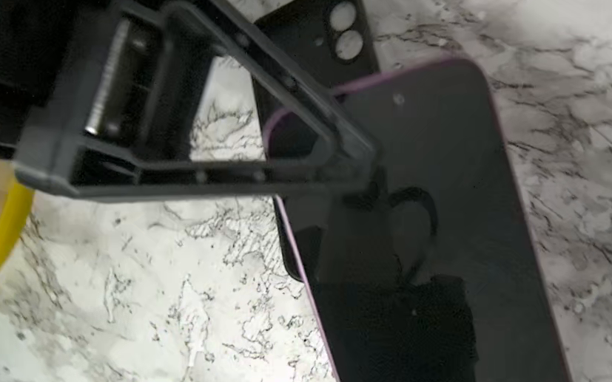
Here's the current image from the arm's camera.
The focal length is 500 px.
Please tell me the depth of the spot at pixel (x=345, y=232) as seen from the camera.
15.1 centimetres

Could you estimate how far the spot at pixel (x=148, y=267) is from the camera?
31.7 centimetres

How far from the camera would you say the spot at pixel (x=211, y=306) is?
29.1 centimetres

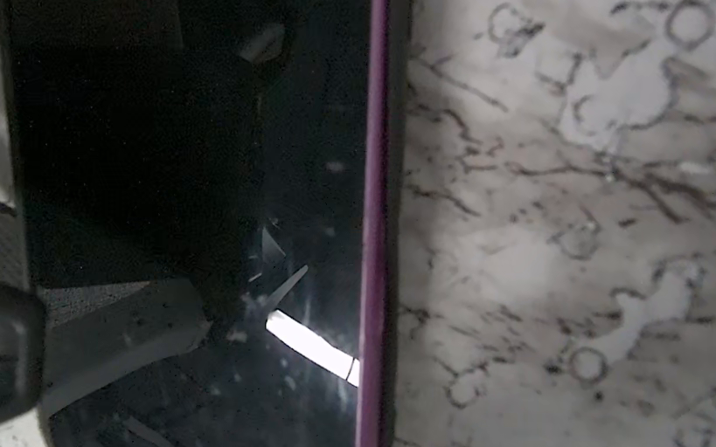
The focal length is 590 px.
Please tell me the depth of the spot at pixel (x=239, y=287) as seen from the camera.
9.5 centimetres

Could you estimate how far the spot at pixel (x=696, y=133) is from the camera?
8.2 centimetres

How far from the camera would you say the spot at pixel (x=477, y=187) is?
9.3 centimetres

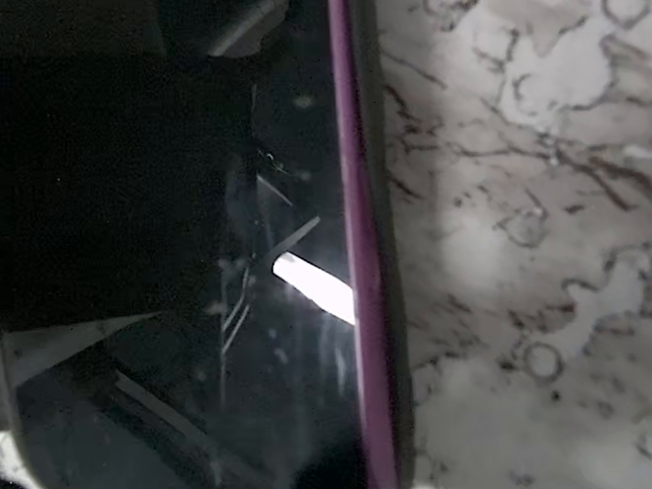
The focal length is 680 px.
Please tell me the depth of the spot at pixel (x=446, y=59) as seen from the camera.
9.0 centimetres

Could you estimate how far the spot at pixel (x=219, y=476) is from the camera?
11.7 centimetres

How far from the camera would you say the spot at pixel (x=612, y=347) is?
9.4 centimetres

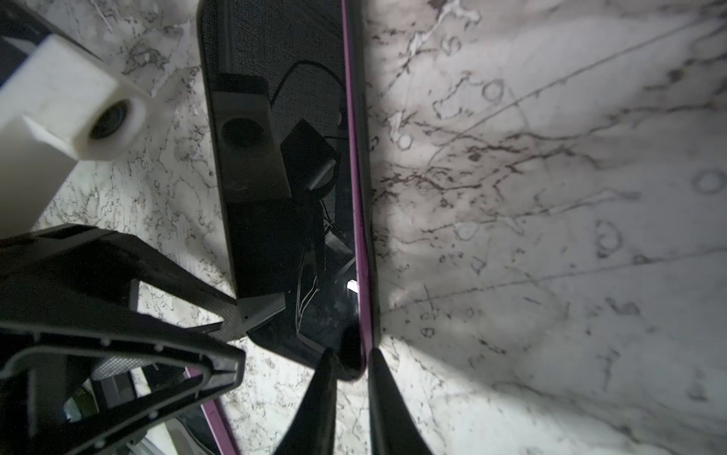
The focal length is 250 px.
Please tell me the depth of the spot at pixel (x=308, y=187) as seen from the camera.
10.6 centimetres

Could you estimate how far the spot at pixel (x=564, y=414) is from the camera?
8.4 centimetres

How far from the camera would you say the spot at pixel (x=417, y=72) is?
8.3 centimetres

